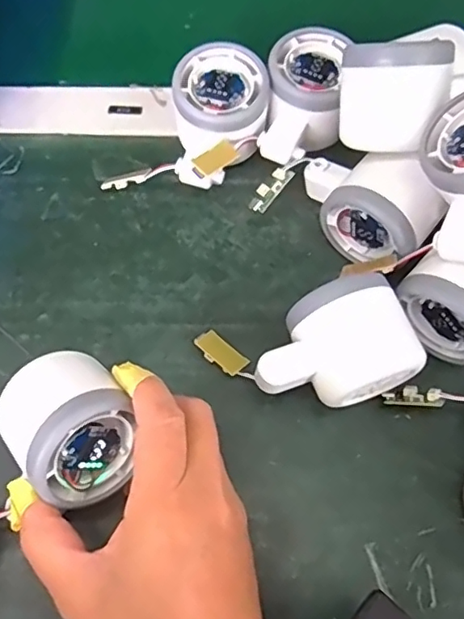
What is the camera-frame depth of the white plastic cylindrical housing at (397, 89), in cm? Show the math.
Opposite edges: (340, 95), (449, 95)
Real size parallel to the image plane ≈ 6.0 cm
Apparent size = 449 - 340 = 109 px
Focal length ≈ 580 px
Distance from the camera = focal length × real size / apparent size = 580 × 6.0 / 109 = 31.9 cm
